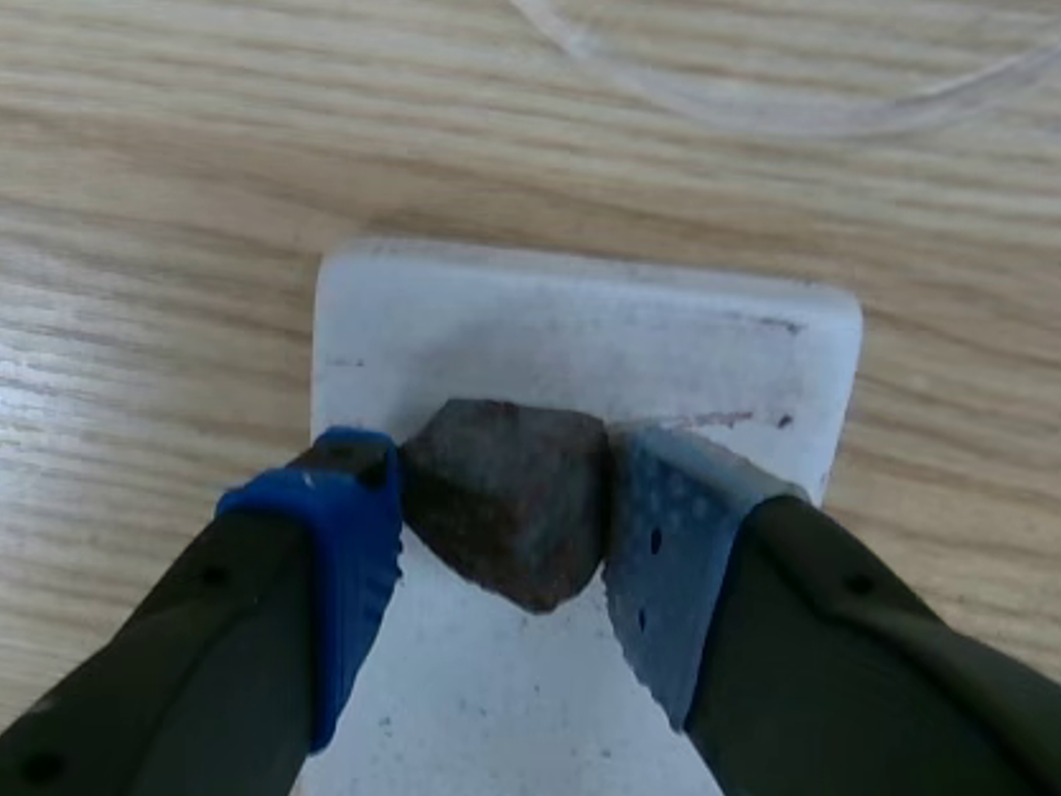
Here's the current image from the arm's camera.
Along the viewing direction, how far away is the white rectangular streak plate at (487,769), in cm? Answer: about 14.2 cm
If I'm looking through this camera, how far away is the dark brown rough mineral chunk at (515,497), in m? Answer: about 0.129 m
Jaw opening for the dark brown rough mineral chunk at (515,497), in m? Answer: about 0.028 m
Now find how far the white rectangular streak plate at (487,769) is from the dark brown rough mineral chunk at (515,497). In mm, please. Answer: about 41 mm
